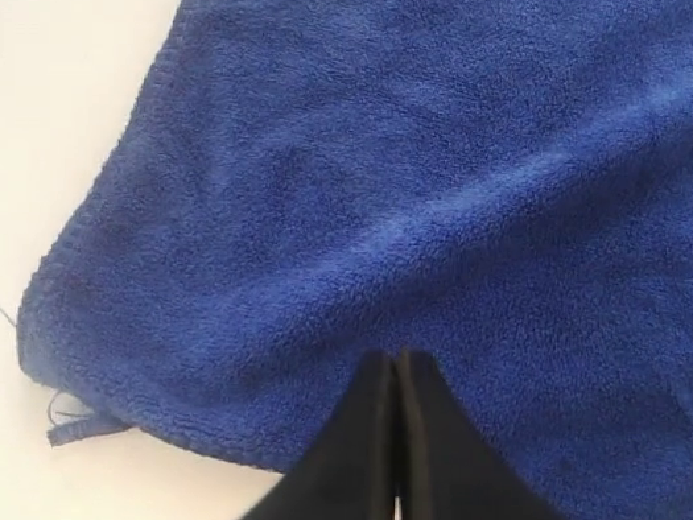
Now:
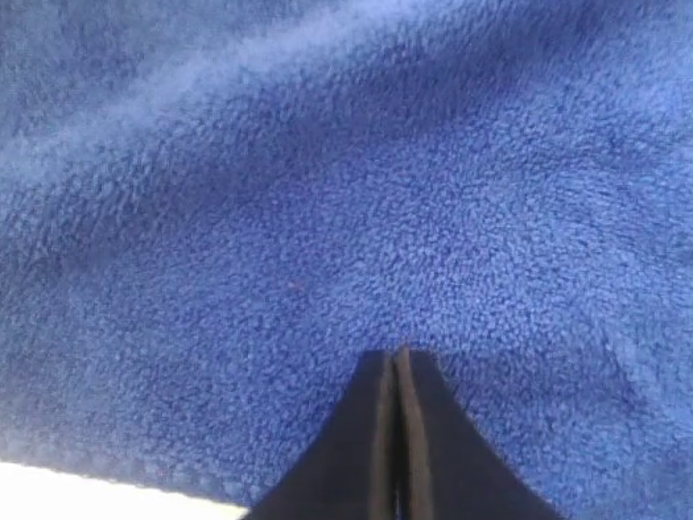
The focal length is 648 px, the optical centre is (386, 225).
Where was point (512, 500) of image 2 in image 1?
on the gripper
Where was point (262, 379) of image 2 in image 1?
hidden
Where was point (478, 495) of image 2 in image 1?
on the gripper
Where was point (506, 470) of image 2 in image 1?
on the gripper
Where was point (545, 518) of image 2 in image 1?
on the gripper
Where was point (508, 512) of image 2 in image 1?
on the gripper
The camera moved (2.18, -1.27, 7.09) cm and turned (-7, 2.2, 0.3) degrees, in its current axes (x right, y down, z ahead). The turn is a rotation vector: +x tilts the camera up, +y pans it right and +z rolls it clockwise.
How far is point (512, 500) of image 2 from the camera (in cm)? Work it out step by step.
Same point in image 1: it moves with the camera, so can't triangulate
Depth ≈ 7.1 cm
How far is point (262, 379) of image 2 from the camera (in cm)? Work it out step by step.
Same point in image 1: hidden, so can't triangulate
Depth ≈ 12.3 cm
